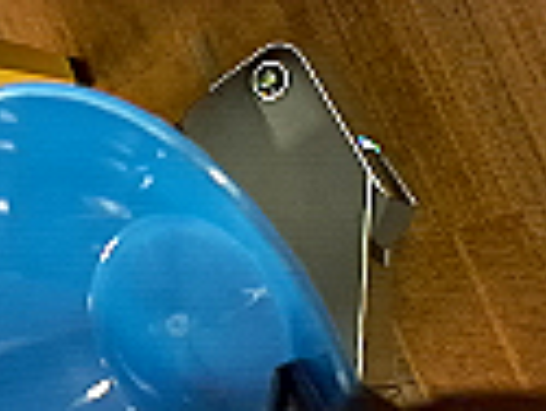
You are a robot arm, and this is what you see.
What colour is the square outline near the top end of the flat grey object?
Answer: The outline there is round rather than square, and it is whitish.
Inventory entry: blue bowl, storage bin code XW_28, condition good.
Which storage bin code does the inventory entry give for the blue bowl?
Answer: The entry gives the storage bin code XW_28.
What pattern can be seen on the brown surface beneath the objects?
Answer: It has streaky, wood-like grain with lighter and darker lines.
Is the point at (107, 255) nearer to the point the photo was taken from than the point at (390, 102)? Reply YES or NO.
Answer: YES
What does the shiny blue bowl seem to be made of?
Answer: Shiny plastic
